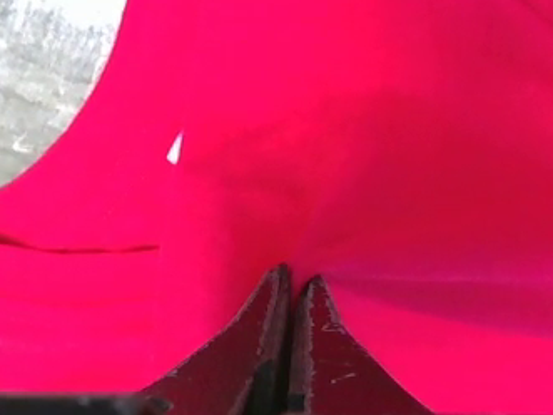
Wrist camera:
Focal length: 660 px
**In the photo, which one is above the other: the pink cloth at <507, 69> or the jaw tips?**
The pink cloth at <507, 69>.

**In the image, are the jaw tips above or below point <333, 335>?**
Above.

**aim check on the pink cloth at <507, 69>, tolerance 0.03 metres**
No.

